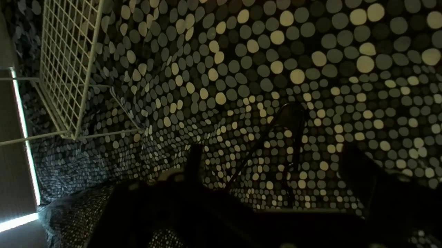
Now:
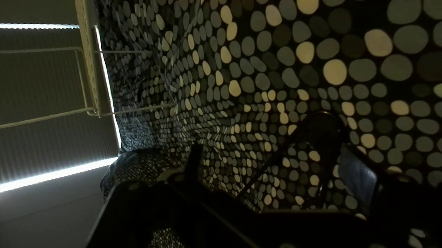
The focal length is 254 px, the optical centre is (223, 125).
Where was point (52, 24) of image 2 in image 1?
out of view
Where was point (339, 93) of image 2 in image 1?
[301, 88]
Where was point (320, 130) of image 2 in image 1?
[291, 114]
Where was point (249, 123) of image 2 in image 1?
[234, 122]
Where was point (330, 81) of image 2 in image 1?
[295, 82]
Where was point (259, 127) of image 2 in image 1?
[244, 123]
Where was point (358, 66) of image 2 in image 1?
[310, 71]
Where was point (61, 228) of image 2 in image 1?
out of view
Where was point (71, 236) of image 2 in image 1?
out of view
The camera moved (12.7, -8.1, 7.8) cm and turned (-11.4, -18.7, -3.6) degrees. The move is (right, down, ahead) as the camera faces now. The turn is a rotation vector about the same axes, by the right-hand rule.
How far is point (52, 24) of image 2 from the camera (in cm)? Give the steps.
Match in image 1: out of view, so can't triangulate
Depth ≈ 136.0 cm
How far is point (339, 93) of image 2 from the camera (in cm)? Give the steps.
Match in image 1: (301, 88)
Lens distortion: small
With the camera's turn undone = (301, 88) rotated by (11.4, 18.7, 3.6) degrees = (419, 31)
Disparity in x = 419 − 339 = 80 px
Pixels from centre = 419 − 223 = 196 px
Depth = (focal length × move right − pixels from centre × move ahead) / disparity = (254 × 12.7 − 196 × 7.8) / 80 = (3225.8 − 1528.8) / 80 = 1697 / 80 = 21.2 cm
